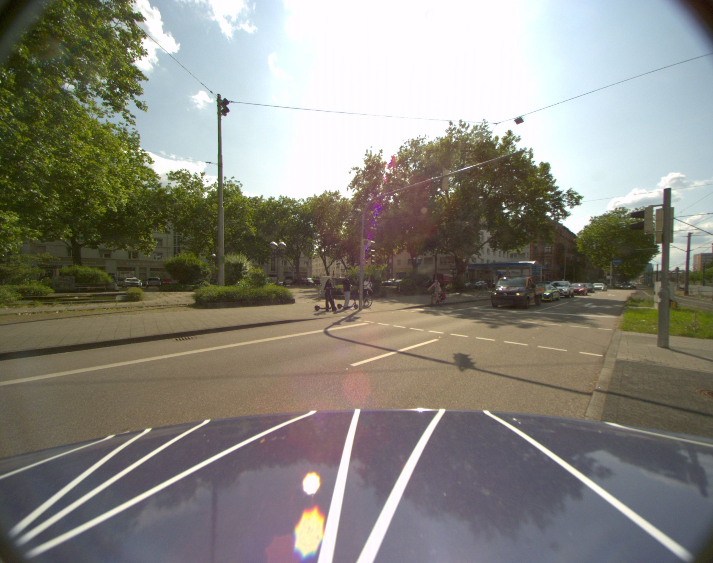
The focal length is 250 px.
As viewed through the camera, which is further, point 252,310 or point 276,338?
point 252,310

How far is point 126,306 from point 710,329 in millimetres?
23443

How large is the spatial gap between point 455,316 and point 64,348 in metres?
13.1

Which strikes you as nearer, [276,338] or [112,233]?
[276,338]

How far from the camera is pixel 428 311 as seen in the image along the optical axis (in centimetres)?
1422

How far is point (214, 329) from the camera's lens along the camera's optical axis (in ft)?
26.8

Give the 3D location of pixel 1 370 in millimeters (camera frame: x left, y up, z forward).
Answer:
(6998, -1690, 4918)

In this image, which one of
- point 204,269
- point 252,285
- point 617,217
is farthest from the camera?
point 617,217

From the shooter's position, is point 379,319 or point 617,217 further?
point 617,217

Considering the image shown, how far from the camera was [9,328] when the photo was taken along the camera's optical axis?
7.59 meters

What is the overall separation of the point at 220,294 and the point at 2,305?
9.02 metres

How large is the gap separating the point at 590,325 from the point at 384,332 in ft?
25.6

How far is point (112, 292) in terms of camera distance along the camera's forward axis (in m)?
22.4

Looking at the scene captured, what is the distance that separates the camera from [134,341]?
21.8ft

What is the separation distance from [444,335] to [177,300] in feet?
54.3

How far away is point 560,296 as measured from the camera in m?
21.0

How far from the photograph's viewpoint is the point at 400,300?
62.1 feet

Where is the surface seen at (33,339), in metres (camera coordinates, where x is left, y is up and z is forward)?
(8.55, -1.45, 6.61)

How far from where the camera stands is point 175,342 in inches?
275

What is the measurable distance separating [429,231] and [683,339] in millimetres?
25451

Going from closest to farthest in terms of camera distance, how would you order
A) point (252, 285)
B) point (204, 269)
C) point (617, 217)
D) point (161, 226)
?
point (252, 285) → point (204, 269) → point (161, 226) → point (617, 217)

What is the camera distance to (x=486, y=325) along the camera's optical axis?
928 cm

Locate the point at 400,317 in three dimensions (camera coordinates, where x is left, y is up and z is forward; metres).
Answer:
(-1.97, -1.52, 11.57)
